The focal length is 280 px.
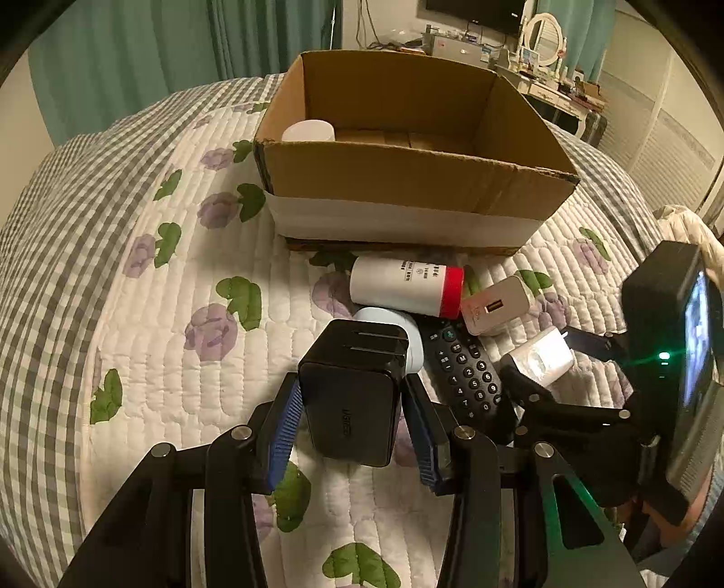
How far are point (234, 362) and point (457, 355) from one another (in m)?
0.15

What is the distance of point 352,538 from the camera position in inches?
4.78

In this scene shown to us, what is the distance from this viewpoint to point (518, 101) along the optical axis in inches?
6.79

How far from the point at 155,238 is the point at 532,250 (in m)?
0.34

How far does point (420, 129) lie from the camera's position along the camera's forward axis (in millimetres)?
275

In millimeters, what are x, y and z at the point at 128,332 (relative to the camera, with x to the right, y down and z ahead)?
(-162, 17, 154)

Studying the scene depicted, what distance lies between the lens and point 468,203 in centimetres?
15.5

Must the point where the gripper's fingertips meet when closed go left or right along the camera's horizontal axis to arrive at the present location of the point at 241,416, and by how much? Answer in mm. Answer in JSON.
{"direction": "left", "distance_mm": 63}

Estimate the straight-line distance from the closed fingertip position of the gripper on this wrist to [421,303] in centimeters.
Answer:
7.3

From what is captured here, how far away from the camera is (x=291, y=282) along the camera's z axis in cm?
19.8

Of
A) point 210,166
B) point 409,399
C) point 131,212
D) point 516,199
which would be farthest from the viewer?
point 210,166

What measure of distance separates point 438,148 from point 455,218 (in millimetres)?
165

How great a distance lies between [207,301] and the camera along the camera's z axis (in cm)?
17.7

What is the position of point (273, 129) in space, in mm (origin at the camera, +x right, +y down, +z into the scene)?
(-49, -115, 146)

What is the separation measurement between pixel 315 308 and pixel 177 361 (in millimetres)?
101

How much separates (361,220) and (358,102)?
0.590 feet

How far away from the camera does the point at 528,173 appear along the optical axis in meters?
0.13

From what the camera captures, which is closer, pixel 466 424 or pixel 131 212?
pixel 466 424

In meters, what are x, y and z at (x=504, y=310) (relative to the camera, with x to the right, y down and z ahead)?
(0.099, 0.001, 0.162)

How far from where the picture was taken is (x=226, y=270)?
0.628 ft

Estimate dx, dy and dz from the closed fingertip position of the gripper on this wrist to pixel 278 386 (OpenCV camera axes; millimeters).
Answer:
(-42, 10, 25)

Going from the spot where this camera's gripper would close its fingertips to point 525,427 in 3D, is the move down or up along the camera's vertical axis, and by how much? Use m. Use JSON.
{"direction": "down", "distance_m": 0.030}

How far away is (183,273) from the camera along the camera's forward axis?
0.18 m

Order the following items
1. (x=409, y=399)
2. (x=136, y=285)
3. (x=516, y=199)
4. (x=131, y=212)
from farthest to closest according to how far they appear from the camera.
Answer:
(x=131, y=212)
(x=136, y=285)
(x=516, y=199)
(x=409, y=399)

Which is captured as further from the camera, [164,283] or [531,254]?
[531,254]

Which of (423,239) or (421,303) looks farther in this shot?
(423,239)

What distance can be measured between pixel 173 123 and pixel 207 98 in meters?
0.11
